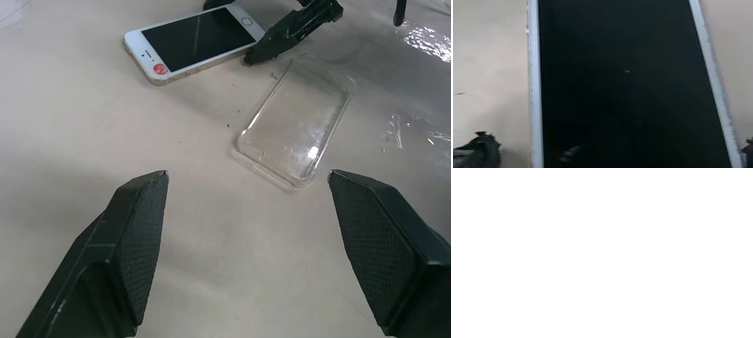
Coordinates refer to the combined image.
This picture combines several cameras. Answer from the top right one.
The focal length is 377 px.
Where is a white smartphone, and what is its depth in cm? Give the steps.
Position in the image: (630, 99)
Opposite edges: (530, 115), (723, 97)
Size in the image = √((723 - 530)² + (115 - 97)²) = 194 px
True size ≈ 5.3 cm
Depth = focal length · true size / size in the image = 377 · 5.3 / 194 = 10.3 cm
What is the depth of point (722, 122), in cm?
9.8
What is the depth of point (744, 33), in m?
0.114
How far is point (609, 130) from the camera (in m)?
0.099
